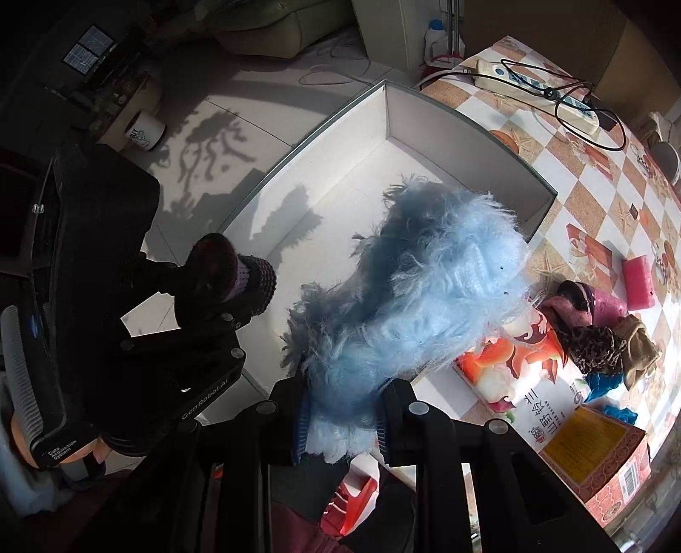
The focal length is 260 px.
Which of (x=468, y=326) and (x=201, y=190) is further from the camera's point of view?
(x=201, y=190)

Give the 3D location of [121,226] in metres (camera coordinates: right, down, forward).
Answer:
(-0.055, -0.016, 0.047)

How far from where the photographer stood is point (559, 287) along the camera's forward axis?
0.741ft

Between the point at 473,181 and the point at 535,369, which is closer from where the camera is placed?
the point at 535,369

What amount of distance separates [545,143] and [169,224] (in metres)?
1.505

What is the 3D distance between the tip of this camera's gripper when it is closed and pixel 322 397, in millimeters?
40

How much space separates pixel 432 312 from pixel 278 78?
5.308 ft

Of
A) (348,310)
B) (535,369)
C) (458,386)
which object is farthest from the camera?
(458,386)

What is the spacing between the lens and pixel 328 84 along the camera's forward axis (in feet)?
3.278

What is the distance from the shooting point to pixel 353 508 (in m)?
0.540

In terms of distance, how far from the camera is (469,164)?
0.234 metres

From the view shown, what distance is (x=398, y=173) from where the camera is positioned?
290 millimetres

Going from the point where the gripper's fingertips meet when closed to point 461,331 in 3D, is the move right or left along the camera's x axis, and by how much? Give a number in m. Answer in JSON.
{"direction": "right", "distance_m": 0.037}

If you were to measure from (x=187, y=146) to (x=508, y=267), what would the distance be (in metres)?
1.720

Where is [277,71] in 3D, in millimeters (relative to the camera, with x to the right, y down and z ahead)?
(-382, -1282, 1102)

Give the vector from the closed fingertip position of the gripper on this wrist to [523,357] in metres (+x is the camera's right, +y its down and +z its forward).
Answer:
(0.153, 0.021, 0.052)

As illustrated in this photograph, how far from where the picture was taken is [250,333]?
28.9 centimetres

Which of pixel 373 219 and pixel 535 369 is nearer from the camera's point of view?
pixel 535 369

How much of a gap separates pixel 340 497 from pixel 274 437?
2.149ft

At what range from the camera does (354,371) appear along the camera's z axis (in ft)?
0.289

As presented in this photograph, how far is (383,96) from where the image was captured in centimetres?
22.6

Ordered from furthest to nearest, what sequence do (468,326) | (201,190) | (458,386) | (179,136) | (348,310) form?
(179,136)
(201,190)
(458,386)
(348,310)
(468,326)

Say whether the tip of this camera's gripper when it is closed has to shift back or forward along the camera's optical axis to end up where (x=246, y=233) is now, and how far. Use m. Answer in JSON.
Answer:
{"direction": "forward", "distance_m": 0.120}

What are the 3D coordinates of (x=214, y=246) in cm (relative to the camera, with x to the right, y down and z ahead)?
(-8.1, -2.7, 15.0)

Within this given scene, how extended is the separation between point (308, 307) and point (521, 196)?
232mm

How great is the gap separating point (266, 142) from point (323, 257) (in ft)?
3.386

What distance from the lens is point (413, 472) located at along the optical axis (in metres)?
0.242
